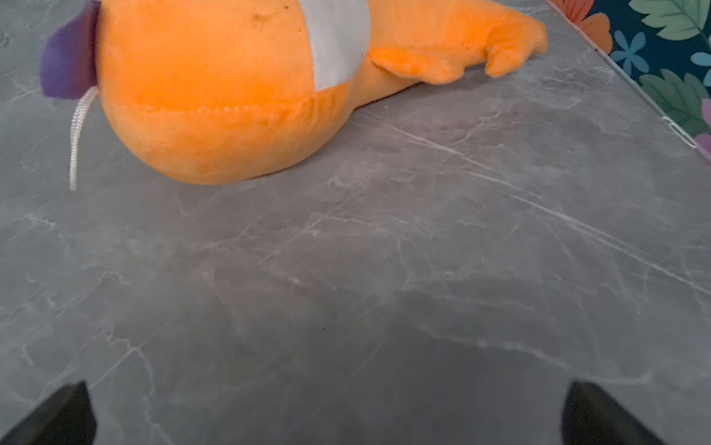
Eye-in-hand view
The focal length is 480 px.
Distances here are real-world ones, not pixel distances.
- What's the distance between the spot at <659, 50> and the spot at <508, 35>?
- 0.174 m
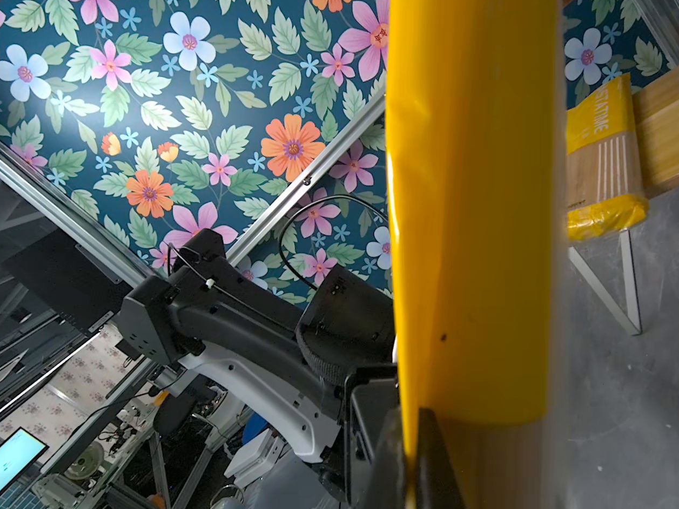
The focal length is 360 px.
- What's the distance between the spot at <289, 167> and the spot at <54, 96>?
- 0.423 m
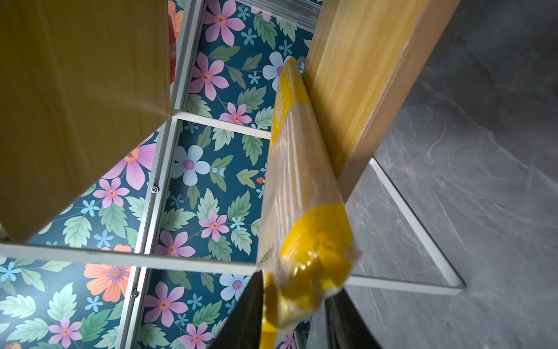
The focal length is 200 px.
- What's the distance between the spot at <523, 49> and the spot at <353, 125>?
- 0.199 m
